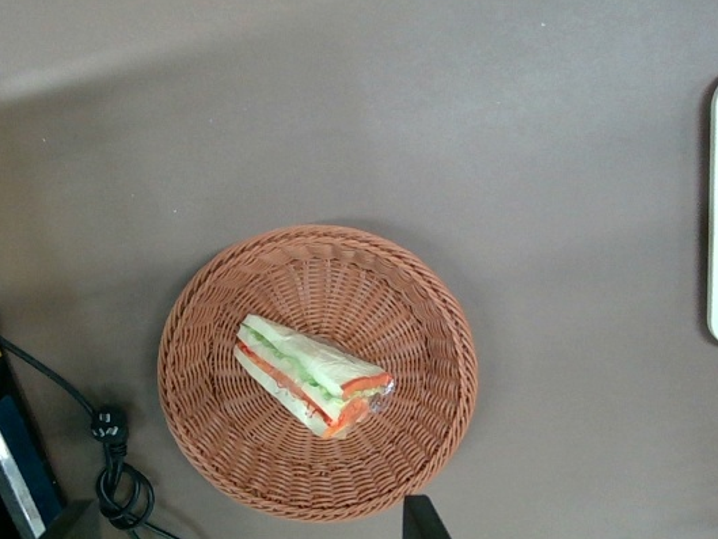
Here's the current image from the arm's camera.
Prompt: Considering the location of the round reddish-brown wicker basket seen at (418, 421), what displacement along the camera's left/right, up/down and forward/back would the sandwich seen at (312, 376) need to reach it?
Response: right: 4.1 inches, down: 2.3 inches and forward: 3.7 inches

Prompt: Does the round reddish-brown wicker basket seen at (418, 421) have a width below 20 inches?
Response: yes

